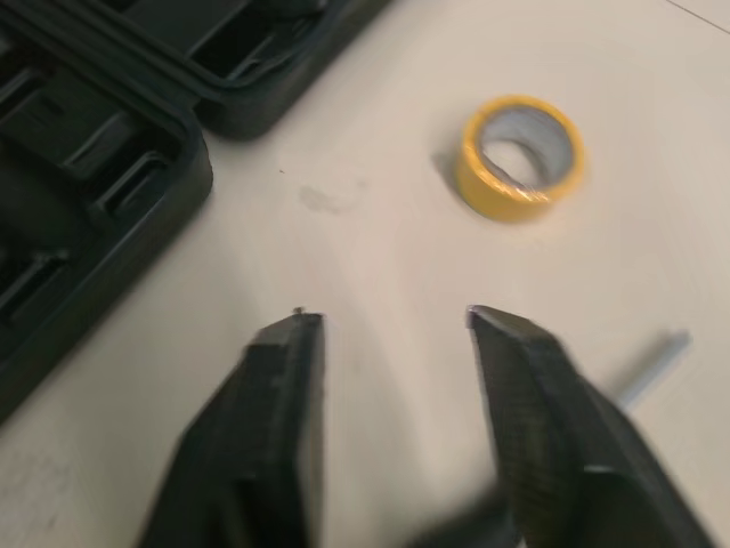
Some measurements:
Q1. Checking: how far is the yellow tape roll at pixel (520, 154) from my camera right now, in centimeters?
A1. approx. 17.8 cm

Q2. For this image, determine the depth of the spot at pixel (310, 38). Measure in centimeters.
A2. approx. 15.8 cm

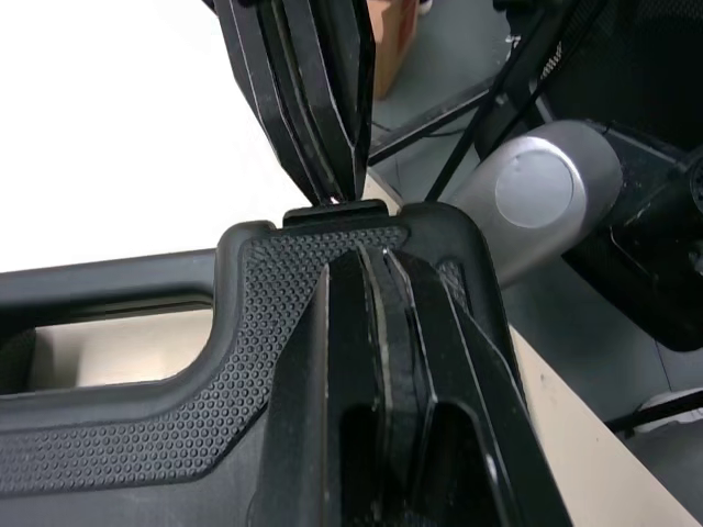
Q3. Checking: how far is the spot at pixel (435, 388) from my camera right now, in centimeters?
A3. approx. 5.7 cm

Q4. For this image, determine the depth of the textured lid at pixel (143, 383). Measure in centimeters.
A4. approx. 9.8 cm

